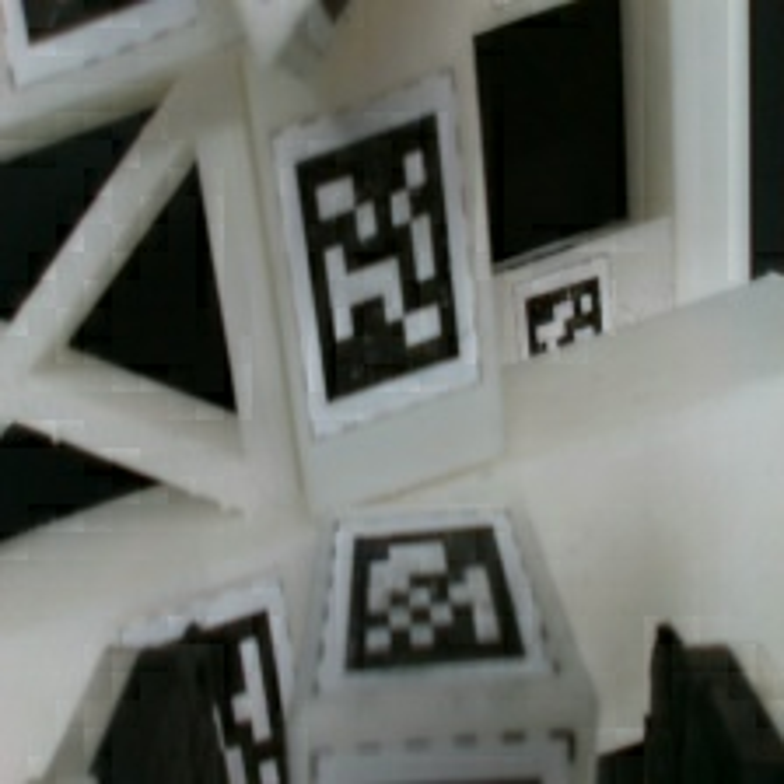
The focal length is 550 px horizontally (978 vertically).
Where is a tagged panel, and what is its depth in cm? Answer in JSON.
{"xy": [376, 253], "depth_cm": 7.8}
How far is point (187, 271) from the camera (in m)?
0.174
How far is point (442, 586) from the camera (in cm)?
6.8
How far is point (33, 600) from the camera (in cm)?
8.8
